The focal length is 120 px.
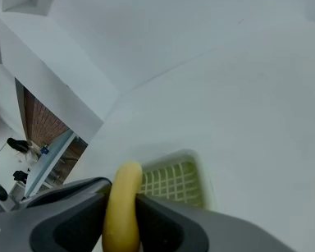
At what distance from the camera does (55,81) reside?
0.379 meters

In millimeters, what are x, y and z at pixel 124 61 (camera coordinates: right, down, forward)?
(-123, -272, 481)

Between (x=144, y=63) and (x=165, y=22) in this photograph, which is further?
(x=144, y=63)

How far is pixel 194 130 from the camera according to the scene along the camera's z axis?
21.3 cm

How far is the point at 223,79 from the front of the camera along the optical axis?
26.5 cm

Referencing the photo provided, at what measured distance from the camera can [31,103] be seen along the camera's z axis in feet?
3.313

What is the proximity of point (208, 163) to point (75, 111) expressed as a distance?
0.581m

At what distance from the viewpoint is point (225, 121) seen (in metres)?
0.191

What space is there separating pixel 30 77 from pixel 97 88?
0.375 m

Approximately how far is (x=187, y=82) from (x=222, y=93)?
0.405 feet

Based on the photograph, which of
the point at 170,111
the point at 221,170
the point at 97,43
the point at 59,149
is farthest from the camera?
the point at 59,149

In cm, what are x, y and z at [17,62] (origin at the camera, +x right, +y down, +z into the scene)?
(-65.1, -34.2, 32.5)

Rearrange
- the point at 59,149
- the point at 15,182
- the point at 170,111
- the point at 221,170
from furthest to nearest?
the point at 15,182 → the point at 59,149 → the point at 170,111 → the point at 221,170

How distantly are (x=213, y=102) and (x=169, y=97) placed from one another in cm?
13.0

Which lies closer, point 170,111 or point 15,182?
point 170,111

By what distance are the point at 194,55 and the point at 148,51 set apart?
0.528ft

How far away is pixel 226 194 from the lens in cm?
12.0

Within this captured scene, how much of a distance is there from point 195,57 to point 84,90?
43.9 cm

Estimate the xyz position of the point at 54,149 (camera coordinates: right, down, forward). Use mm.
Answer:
(-1026, 231, 955)

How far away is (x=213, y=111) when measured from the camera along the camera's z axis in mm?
219

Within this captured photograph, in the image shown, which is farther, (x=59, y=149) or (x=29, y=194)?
(x=59, y=149)

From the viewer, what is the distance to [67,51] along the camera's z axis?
39.4 centimetres

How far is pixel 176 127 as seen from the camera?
24.3cm
